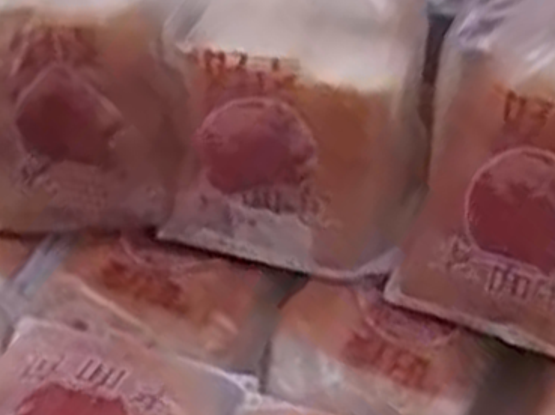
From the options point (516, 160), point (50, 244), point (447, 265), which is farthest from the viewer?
point (50, 244)

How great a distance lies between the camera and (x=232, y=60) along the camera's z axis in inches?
24.69

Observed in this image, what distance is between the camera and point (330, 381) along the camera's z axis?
672mm

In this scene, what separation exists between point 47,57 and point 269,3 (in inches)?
4.85

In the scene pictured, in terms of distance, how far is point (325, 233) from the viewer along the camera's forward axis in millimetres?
698

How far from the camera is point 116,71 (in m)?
0.669

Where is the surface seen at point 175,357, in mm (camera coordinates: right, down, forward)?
(-58, 85, 688)

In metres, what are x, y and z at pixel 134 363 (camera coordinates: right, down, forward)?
(-0.079, 0.086, 0.674)

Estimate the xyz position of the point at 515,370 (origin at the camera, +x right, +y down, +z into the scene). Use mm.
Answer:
(139, 96, 700)

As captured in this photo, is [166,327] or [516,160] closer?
[516,160]

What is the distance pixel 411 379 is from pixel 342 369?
0.128 feet

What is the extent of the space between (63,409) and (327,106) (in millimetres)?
207

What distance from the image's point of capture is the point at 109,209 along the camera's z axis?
72.9 centimetres

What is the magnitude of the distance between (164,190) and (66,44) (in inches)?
4.44

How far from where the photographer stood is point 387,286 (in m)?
0.713

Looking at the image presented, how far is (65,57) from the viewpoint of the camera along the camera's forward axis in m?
0.650

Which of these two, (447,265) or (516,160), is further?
(447,265)

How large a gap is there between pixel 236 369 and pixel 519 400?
0.542 ft

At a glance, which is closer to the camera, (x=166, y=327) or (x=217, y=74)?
(x=217, y=74)

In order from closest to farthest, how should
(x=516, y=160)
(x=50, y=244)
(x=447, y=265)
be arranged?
(x=516, y=160), (x=447, y=265), (x=50, y=244)

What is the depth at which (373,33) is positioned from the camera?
63.4cm

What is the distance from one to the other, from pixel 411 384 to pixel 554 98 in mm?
181

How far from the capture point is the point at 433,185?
0.654 meters
